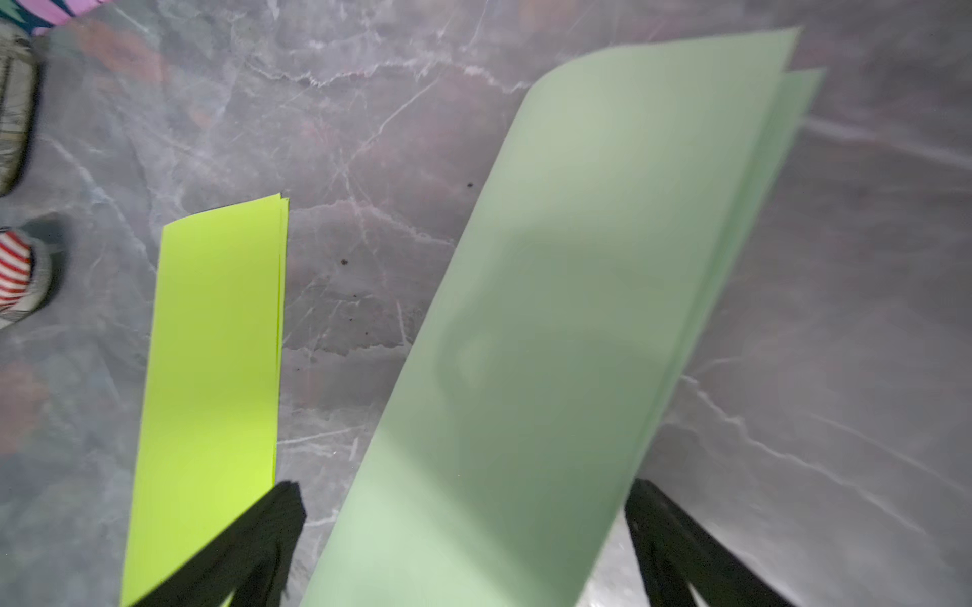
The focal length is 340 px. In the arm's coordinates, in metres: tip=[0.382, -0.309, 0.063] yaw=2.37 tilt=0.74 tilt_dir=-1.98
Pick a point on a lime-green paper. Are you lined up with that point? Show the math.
Lime-green paper: pixel (207, 439)
Where the gripper would land if lowered straight down: (509, 456)
Error right in the image ≈ -0.177 m
Error up in the image ≈ 0.000 m
Image right, in the arm's axes = (cos(yaw), sin(yaw)) = (cos(2.37), sin(2.37)) = (-0.717, 0.697)
Image up, in the arm's axes = (-sin(yaw), cos(yaw)) = (-0.697, -0.717)
Move = error right × image right + error up × image up = -0.177 × (-0.717, 0.697) + 0.000 × (-0.697, -0.717) = (0.127, -0.123) m
Target = tip + move = (0.382, -0.309) + (0.127, -0.123) = (0.509, -0.432) m
Length of the move = √(0.127² + (-0.123)²) = 0.177 m
Lined up (within 0.02 m)? 0.177 ≥ 0.02, so no
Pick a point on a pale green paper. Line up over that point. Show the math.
Pale green paper: pixel (484, 395)
Where the gripper would land if lowered straight down: (509, 456)
Error right in the image ≈ -0.010 m
Error up in the image ≈ 0.024 m
Image right, in the arm's axes = (cos(yaw), sin(yaw)) = (cos(2.37), sin(2.37)) = (-0.717, 0.697)
Image up, in the arm's axes = (-sin(yaw), cos(yaw)) = (-0.697, -0.717)
Move = error right × image right + error up × image up = -0.010 × (-0.717, 0.697) + 0.024 × (-0.697, -0.717) = (-0.010, -0.024) m
Target = tip + move = (0.382, -0.309) + (-0.010, -0.024) = (0.372, -0.333) m
Length of the move = √((-0.010)² + (-0.024)²) = 0.026 m
Lined up to begin with (within 0.02 m)? 0.026 ≥ 0.02, so no
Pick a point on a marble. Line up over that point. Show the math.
Marble: pixel (207, 104)
Where the gripper would land if lowered straight down: (509, 456)
Error right in the image ≈ -0.214 m
Error up in the image ≈ 0.217 m
Image right, in the arm's axes = (cos(yaw), sin(yaw)) = (cos(2.37), sin(2.37)) = (-0.717, 0.697)
Image up, in the arm's axes = (-sin(yaw), cos(yaw)) = (-0.697, -0.717)
Move = error right × image right + error up × image up = -0.214 × (-0.717, 0.697) + 0.217 × (-0.697, -0.717) = (0.002, -0.305) m
Target = tip + move = (0.382, -0.309) + (0.002, -0.305) = (0.384, -0.614) m
Length of the move = √(0.002² + (-0.305)²) = 0.305 m
Lined up to begin with (within 0.02 m)? 0.305 ≥ 0.02, so no
